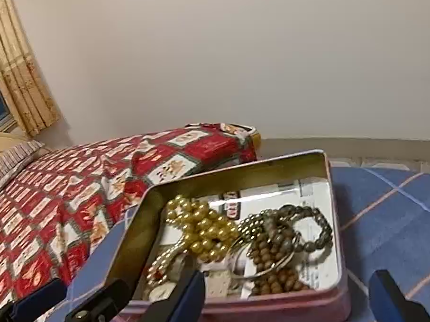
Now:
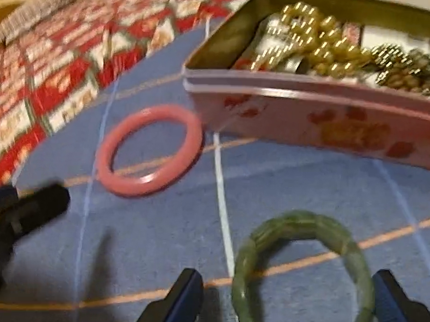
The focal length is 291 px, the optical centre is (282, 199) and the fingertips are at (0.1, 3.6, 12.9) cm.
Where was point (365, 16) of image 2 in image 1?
[240, 179]
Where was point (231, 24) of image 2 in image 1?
[139, 220]
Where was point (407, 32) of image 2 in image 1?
[276, 183]
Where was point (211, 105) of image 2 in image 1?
[128, 318]
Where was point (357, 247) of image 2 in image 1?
out of view
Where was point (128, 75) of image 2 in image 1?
[79, 275]
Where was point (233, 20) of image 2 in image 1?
[139, 216]
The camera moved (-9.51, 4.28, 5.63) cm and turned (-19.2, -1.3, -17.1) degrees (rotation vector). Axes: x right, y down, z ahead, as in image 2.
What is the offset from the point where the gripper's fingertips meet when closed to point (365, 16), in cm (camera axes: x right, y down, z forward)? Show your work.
Same point in image 1: (240, 179)
Lens distortion: too large to triangulate
Estimated depth ≈ 22.0 cm
Right of the camera ≈ 7.6 cm
Down from the camera ≈ -16.8 cm
Offset = (right, down, depth) - fingertips = (7.6, -16.8, 22.0) - (0.1, 3.6, 12.9) = (7.5, -20.4, 9.1) cm
Between the fingers? no
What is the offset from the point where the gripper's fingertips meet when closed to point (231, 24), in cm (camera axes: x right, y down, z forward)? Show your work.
Same point in image 1: (139, 220)
Lens distortion: too large to triangulate
Estimated depth ≈ 19.2 cm
Right of the camera ≈ -3.9 cm
Down from the camera ≈ -13.5 cm
Offset = (right, down, depth) - fingertips = (-3.9, -13.5, 19.2) - (0.1, 3.6, 12.9) = (-4.0, -17.1, 6.3) cm
Between the fingers? no
